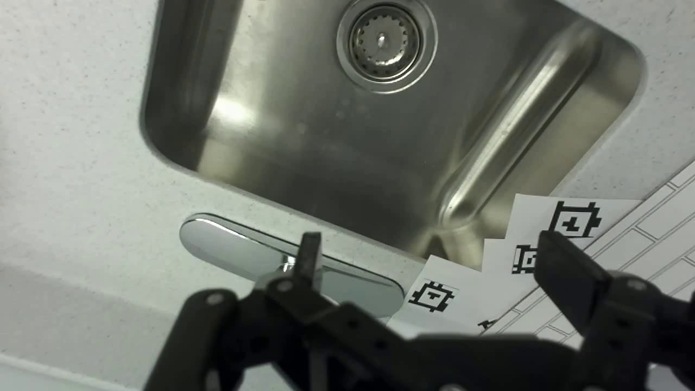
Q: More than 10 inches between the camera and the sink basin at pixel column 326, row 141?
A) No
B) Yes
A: B
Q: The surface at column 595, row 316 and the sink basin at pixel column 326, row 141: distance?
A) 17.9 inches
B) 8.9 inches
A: A
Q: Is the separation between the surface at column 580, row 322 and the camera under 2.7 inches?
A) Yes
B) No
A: B
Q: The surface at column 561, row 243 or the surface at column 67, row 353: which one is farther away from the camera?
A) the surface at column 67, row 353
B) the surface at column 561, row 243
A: A
